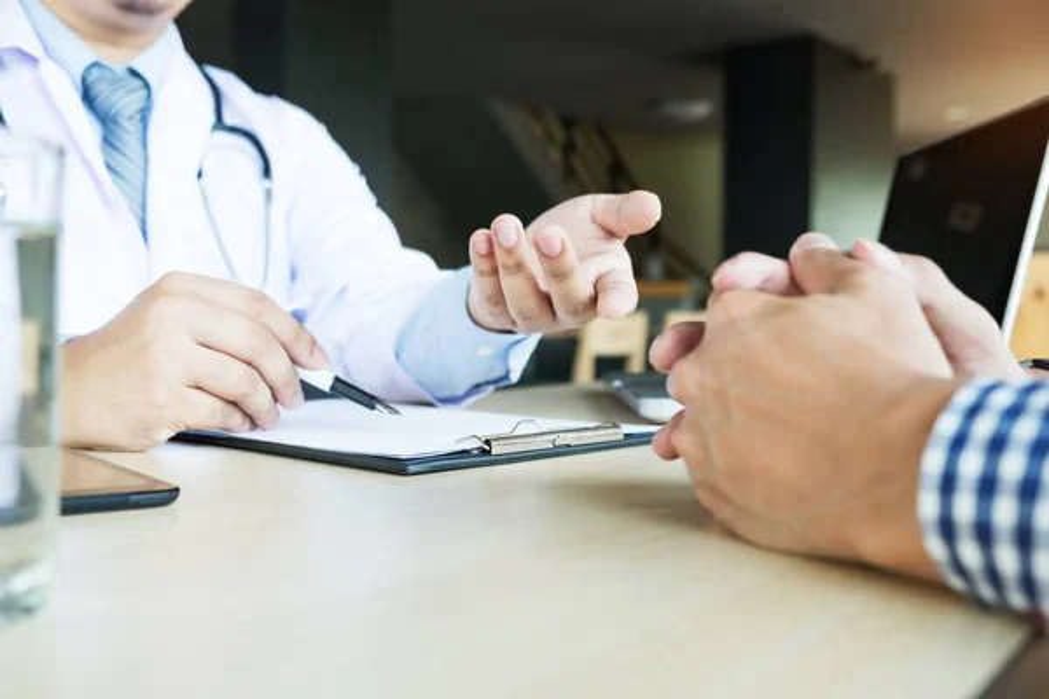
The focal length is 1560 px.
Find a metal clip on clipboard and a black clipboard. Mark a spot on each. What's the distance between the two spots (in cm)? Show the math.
Metal clip on clipboard: pixel (549, 437), depth ≈ 90.8 cm
Black clipboard: pixel (455, 460), depth ≈ 85.2 cm
Difference in the image plane ≈ 5.3 cm
Depth difference = 90.8 − 85.2 = 5.6 cm
Straight-line distance = √(difference in the image plane² + depth difference²) = √(5.3² + 5.6²) = 7.7 cm
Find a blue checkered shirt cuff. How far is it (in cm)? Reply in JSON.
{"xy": [990, 493], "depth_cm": 62.9}
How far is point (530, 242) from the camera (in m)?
0.98
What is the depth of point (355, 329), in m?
1.33
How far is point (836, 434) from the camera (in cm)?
66.3
